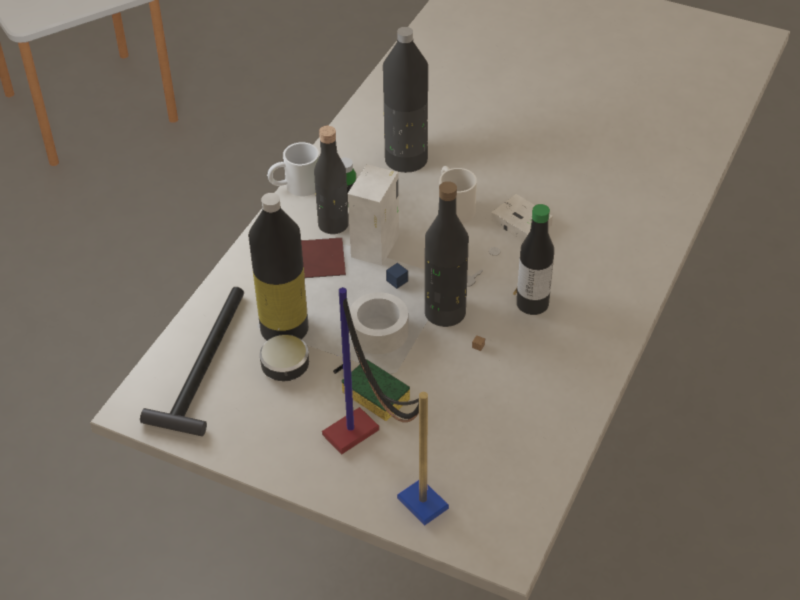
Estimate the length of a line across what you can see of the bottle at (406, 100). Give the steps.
Real size ≈ 8.5 cm
Edges: (383, 100), (427, 100)
Size in the image = 427 - 383 = 44 px
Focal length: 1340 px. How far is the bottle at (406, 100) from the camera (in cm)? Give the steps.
Distance = focal length · real size / size in the image = 1340 · 8.5 / 44 = 258.9 cm
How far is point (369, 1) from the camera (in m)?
4.46
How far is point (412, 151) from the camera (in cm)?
266.2
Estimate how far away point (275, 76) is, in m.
4.18
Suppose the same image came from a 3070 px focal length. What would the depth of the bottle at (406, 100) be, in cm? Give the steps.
Distance = focal length · real size / size in the image = 3070 · 8.5 / 44 = 593.1 cm
